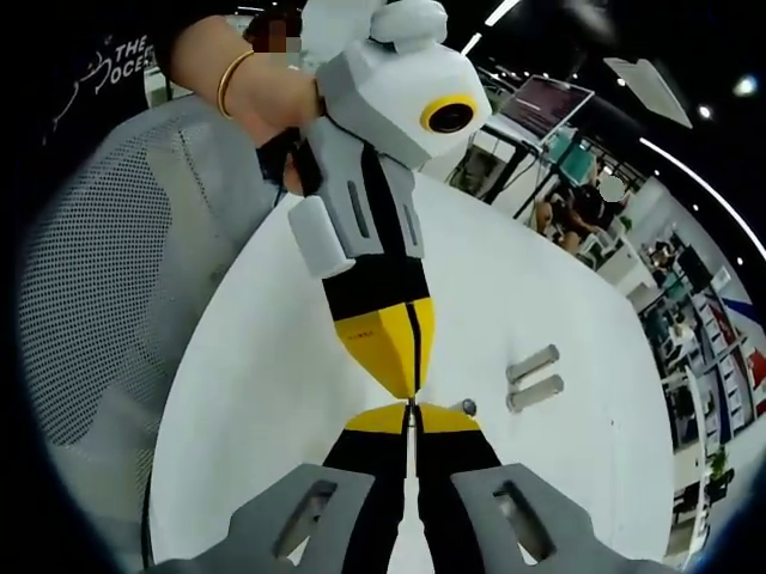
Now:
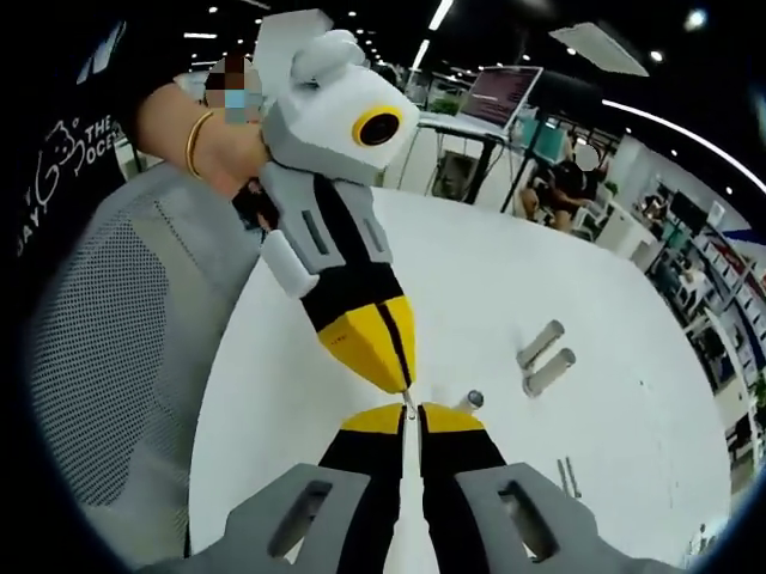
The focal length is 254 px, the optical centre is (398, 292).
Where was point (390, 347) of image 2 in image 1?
[412, 352]
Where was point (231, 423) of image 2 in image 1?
[213, 386]
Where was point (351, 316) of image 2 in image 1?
[383, 314]
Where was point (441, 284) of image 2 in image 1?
[449, 280]
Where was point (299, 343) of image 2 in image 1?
[298, 313]
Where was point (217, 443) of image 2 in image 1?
[195, 404]
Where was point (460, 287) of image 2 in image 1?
[467, 288]
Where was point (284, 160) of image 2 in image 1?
[339, 119]
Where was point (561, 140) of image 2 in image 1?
[590, 164]
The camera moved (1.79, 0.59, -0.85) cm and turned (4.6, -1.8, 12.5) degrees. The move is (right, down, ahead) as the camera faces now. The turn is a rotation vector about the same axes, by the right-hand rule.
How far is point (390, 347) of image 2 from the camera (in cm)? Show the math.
In image 1: (412, 352)
Lens distortion: small
Without the rotation = (412, 352) rotated by (-4.6, 1.8, -12.5) degrees = (436, 369)
Shift in x = 436 − 390 = 46 px
Pixels from centre = 436 − 398 = 38 px
Depth = (focal length × move right − pixels from centre × move ahead) ÷ shift = (254 × 1.79 − 38 × (-0.85)) ÷ 46 = (454.66 − (-32.3)) ÷ 46 = 486.96 ÷ 46 = 10.6 cm
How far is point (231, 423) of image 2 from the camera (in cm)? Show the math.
In image 1: (213, 386)
Lens distortion: too large to triangulate
Estimated depth ≈ 15.1 cm
